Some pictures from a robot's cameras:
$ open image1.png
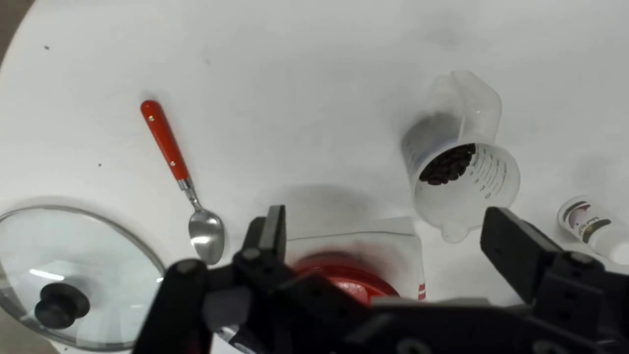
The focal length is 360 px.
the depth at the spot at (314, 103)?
13.8 inches

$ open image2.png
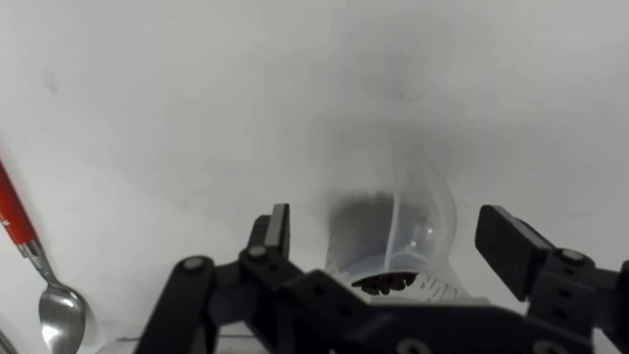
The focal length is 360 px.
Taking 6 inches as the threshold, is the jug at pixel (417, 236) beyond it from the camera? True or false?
true

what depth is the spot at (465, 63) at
8.1 inches

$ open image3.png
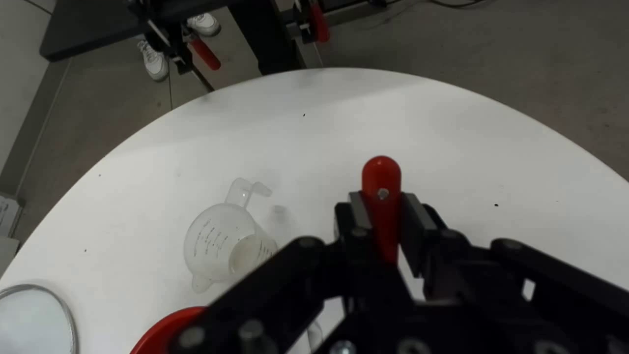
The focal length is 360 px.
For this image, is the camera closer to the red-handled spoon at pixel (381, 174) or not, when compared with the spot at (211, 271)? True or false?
true

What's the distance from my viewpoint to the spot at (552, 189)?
15.1 inches

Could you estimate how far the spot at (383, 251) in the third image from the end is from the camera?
16.3 inches

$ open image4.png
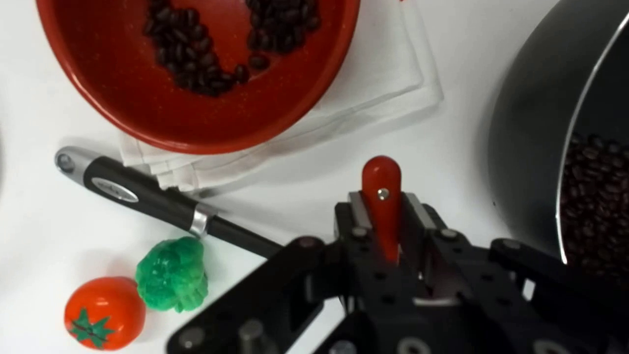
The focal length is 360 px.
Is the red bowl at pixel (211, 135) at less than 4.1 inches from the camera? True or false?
false

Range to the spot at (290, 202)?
11.0 inches

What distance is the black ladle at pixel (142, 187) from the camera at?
10.3 inches

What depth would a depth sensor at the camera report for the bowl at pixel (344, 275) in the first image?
14.4 inches

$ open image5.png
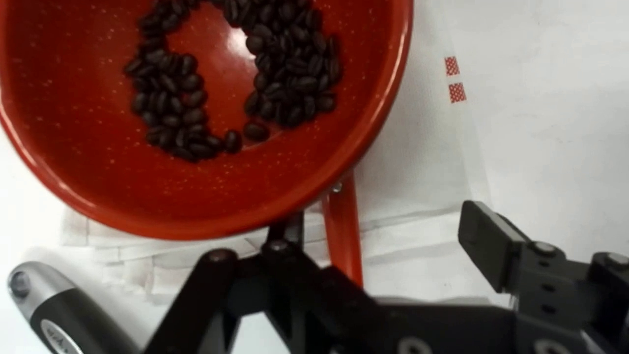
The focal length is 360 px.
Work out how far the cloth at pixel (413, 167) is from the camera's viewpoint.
7.5 inches

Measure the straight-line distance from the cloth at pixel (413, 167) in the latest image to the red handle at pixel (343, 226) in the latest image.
1.9 inches

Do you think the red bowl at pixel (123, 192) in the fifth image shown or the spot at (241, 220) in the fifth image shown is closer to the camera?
the spot at (241, 220) in the fifth image shown

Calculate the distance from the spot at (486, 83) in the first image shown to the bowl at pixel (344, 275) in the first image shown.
9.1 inches

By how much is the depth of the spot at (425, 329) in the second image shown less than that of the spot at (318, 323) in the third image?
12.0 inches

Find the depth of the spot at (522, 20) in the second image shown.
7.7 inches

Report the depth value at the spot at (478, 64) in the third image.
53.7 inches

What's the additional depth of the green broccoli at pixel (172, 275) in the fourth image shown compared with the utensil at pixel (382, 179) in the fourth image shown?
4.0 inches

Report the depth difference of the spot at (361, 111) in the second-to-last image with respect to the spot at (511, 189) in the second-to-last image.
2.1 inches

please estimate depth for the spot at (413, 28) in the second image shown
7.9 inches

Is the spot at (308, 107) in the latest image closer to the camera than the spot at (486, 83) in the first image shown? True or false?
true

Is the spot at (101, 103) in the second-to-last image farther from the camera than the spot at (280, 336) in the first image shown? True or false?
true

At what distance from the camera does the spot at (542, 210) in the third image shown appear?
14.9 inches

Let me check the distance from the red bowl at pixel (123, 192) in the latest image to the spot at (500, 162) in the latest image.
7.5 inches

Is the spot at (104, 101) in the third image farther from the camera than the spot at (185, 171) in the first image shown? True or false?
true

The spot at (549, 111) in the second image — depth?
8.5 inches

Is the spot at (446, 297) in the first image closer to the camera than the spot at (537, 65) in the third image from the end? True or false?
true

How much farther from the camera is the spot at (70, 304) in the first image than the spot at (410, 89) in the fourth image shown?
7.6 inches

